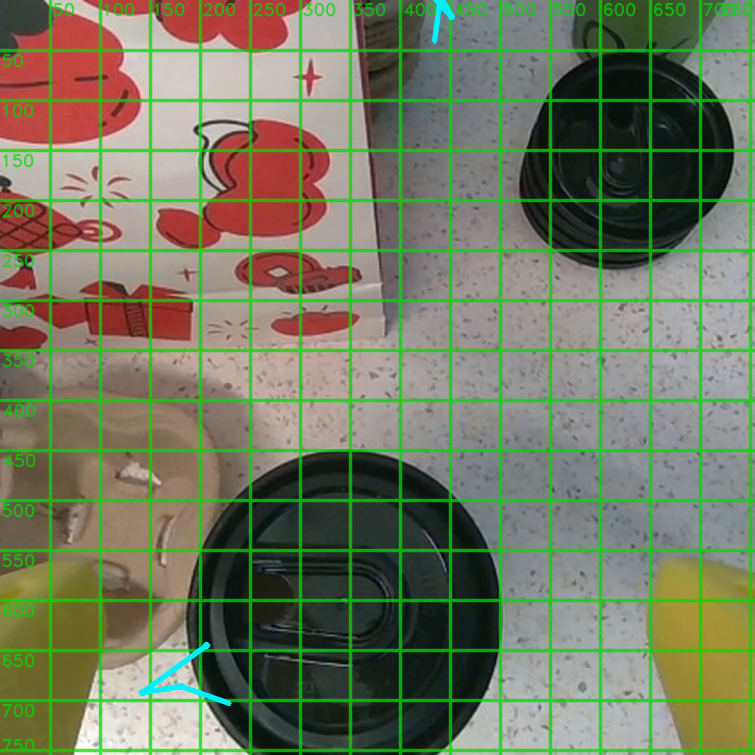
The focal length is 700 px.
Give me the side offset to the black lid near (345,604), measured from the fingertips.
Looks like 0.7cm to the left.
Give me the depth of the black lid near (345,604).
Approximately 18.9cm.
